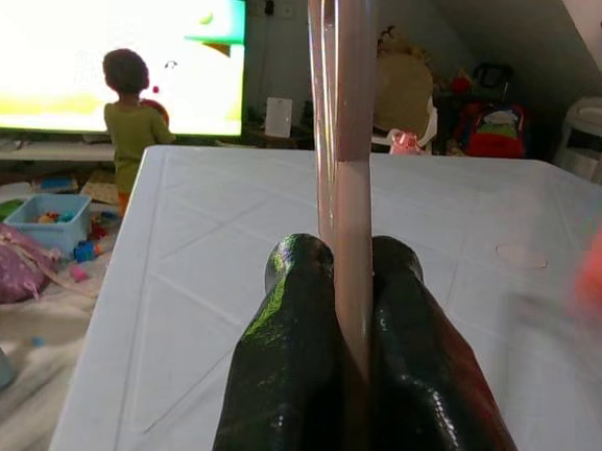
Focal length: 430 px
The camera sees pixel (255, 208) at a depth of 47cm.
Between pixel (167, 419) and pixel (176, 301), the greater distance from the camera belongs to pixel (176, 301).
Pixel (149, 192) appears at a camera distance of 48cm.
